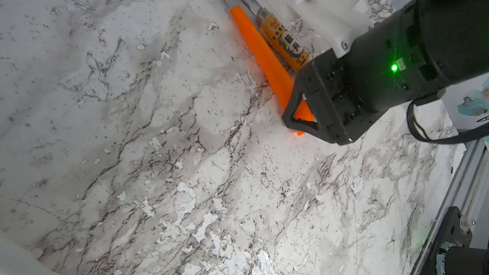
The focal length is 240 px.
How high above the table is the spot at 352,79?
Roughly 120 mm.

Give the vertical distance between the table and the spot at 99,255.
Roughly 0 mm.

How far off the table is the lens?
Roughly 231 mm.

